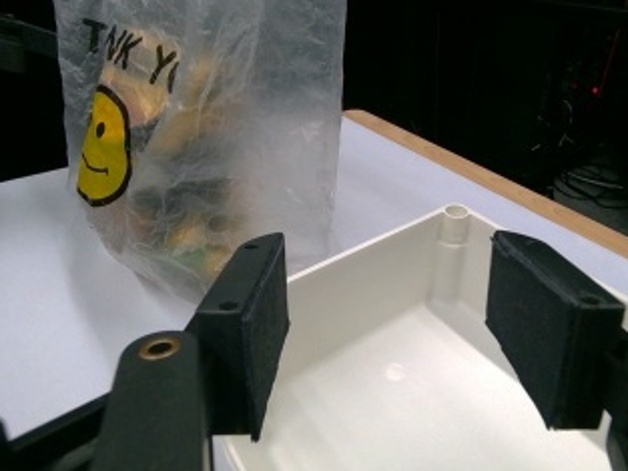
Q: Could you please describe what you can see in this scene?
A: Two black gripper fingers reach over an open white container on a pale table with a wood-coloured edge. Behind them stands a translucent plastic bag printed with a yellow smiley face, with some indistinct items inside. The background is mostly dark, with a few cables and a small red light on the right.
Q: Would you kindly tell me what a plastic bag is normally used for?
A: It is normally used for holding and carrying items such as shopping or food.
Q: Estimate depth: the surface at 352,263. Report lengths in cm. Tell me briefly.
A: Around 27.8cm.
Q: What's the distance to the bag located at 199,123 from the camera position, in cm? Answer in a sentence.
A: The camera is 27.0cm from the bag located at 199,123.
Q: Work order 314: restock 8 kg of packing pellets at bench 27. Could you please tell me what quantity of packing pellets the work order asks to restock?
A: 8 kg
